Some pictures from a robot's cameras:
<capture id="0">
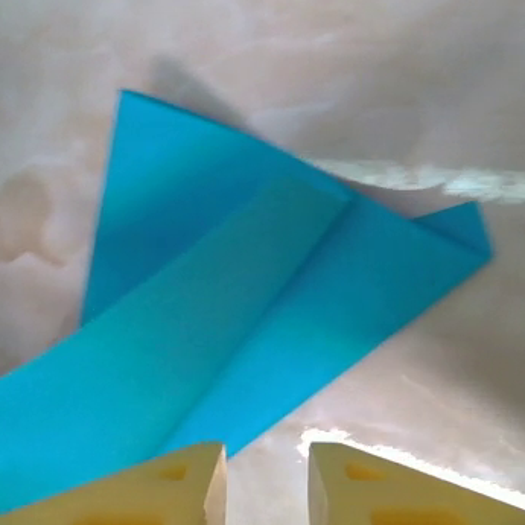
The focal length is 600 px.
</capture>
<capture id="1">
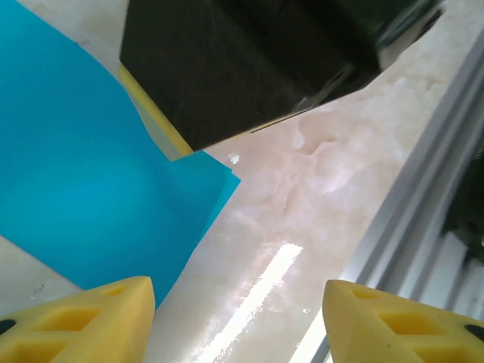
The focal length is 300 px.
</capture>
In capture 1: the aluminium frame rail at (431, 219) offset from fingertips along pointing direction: 133 mm
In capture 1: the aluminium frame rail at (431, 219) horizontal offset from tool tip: 154 mm to the right
